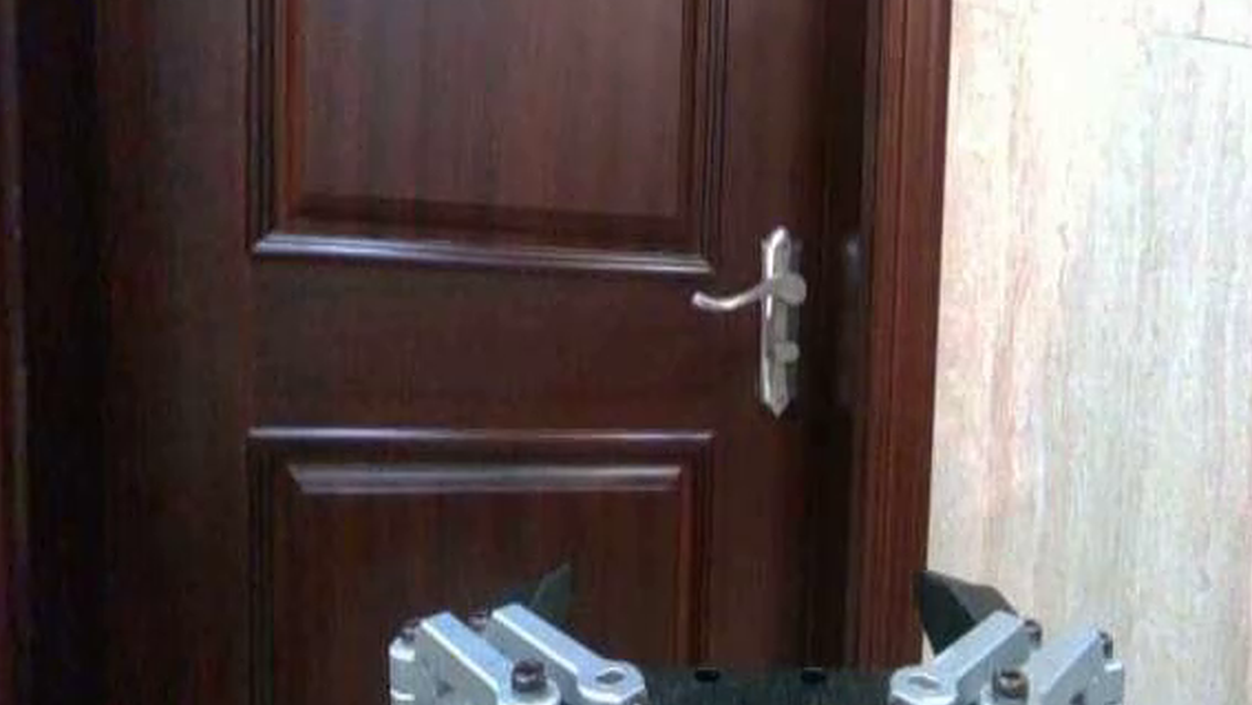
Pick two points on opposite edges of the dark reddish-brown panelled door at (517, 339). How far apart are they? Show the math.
Real size ≈ 60.3 cm
Edges: (109, 339), (756, 339)
Size in the image = 756 - 109 = 647 px
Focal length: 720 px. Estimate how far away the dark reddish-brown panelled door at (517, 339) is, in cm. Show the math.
Depth = focal length · real size / size in the image = 720 · 60.3 / 647 = 67.1 cm
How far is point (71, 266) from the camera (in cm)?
59.8
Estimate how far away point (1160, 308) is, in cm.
76.7
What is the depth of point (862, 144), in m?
0.706
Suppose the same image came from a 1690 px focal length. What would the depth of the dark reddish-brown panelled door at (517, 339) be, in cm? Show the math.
Depth = focal length · real size / size in the image = 1690 · 60.3 / 647 = 157.5 cm
